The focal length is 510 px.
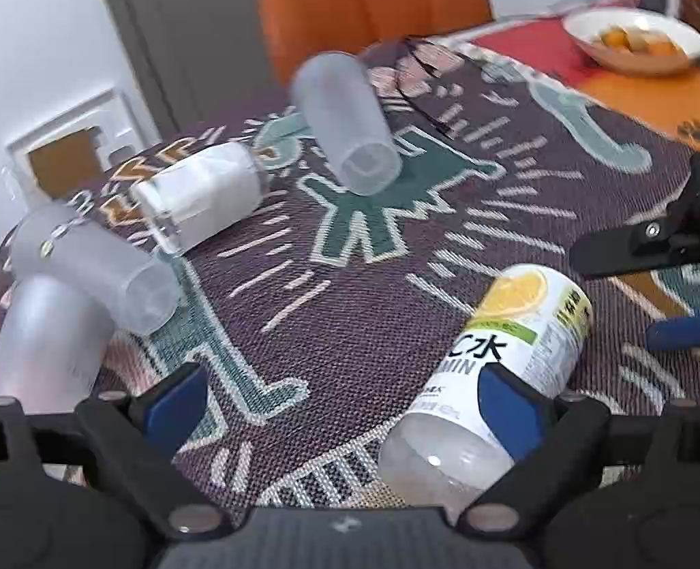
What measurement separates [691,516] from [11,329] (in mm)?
343

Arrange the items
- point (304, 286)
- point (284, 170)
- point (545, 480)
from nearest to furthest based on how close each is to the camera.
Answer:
point (545, 480) < point (304, 286) < point (284, 170)

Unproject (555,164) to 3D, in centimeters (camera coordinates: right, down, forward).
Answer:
(17.7, -10.1, 40.1)

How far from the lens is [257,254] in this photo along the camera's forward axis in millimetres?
394

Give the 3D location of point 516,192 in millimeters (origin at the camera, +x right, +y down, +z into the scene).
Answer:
(134, -72, 386)

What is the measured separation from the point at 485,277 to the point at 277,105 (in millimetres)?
382

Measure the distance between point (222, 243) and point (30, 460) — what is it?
0.355 metres

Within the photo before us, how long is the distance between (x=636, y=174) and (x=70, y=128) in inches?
65.54

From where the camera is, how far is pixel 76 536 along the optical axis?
0.173 ft

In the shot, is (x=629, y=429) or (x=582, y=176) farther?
(x=582, y=176)

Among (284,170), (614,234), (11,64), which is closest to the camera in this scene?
(614,234)

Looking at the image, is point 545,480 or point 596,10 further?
point 596,10

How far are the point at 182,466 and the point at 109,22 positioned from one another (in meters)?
1.612

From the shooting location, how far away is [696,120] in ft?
1.412

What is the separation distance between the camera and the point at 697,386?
0.240 m

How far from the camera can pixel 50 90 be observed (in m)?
1.392

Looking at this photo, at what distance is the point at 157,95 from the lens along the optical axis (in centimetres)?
158.8

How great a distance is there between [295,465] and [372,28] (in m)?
0.850

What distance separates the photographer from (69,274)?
0.330 meters

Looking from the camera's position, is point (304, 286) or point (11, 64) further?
point (11, 64)

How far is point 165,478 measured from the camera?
0.229ft

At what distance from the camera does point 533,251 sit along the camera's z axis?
1.109 feet

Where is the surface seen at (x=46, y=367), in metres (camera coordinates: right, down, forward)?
(-0.186, 0.054, 0.271)
